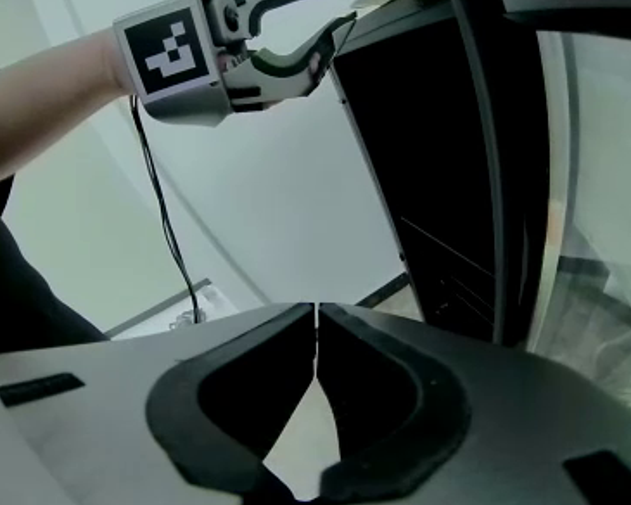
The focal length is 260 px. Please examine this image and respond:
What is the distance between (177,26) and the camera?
0.102m

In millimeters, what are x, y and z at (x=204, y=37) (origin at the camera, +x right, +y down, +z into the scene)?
(-66, -120, 110)

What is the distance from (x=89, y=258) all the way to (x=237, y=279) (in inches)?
24.82

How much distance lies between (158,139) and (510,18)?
0.807m

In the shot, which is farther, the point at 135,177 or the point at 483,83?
the point at 135,177

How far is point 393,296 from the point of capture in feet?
4.225

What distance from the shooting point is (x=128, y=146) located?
1.998 feet

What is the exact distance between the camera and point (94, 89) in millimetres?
135

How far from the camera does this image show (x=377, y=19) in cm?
19.9

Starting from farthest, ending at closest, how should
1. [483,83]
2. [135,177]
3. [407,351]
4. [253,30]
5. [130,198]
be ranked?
[130,198]
[135,177]
[253,30]
[483,83]
[407,351]

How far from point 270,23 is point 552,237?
30.37 inches

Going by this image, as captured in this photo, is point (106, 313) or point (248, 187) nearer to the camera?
point (248, 187)

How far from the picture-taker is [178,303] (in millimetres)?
1126

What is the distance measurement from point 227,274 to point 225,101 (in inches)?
33.92

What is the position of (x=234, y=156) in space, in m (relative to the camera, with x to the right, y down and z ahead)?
(-0.244, -0.276, 0.716)

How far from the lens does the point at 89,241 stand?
84.8 centimetres

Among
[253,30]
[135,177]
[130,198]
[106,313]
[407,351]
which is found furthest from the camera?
[106,313]

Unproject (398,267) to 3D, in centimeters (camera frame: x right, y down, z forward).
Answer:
(37.0, 7.4, 117.3)

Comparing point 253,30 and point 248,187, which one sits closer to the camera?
point 253,30

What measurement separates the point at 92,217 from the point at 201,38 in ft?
3.343

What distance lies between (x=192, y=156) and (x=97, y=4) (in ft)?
1.735

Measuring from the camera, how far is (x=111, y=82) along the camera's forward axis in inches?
5.27

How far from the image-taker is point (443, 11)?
13.4 cm
